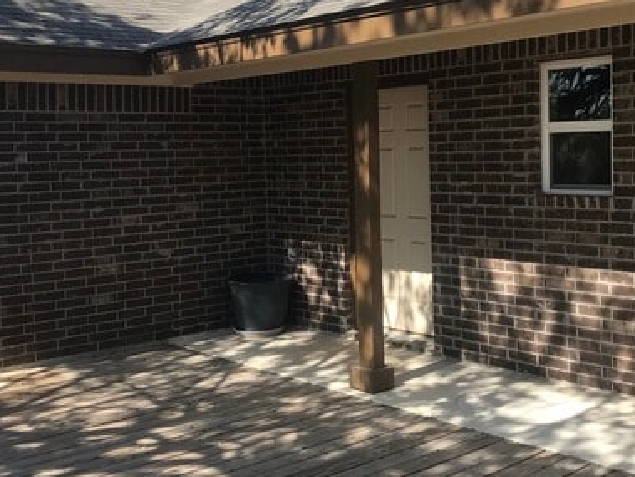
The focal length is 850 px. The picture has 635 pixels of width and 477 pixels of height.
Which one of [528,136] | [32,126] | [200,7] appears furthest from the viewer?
[200,7]

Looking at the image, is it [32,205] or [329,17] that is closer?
[329,17]

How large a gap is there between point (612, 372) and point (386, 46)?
2.65 metres

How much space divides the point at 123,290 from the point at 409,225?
2642 millimetres

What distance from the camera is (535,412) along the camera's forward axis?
5.36 metres

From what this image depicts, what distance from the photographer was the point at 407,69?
22.8ft

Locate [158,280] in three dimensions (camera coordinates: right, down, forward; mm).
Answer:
(-1463, 382, 7985)

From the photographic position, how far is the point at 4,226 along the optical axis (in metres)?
7.12

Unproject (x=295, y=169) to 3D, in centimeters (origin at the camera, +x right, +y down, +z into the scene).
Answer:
(-21, -67, 832)

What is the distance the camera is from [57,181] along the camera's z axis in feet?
24.1

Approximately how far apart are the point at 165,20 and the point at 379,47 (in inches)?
131

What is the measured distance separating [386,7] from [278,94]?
12.4ft

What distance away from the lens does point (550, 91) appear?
596 centimetres

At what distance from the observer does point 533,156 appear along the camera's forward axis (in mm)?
6043

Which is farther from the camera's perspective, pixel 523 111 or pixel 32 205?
pixel 32 205

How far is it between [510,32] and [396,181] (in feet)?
8.69

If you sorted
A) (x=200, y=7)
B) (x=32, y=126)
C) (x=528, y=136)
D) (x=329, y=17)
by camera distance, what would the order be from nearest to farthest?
(x=329, y=17) < (x=528, y=136) < (x=32, y=126) < (x=200, y=7)

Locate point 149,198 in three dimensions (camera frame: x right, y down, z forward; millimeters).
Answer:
(-1528, -372, 7883)

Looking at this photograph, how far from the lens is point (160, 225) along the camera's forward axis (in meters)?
7.96

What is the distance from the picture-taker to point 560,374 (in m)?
6.00

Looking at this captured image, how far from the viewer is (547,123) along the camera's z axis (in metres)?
5.98

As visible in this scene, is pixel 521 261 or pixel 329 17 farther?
pixel 521 261

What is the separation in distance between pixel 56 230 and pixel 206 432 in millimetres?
2854
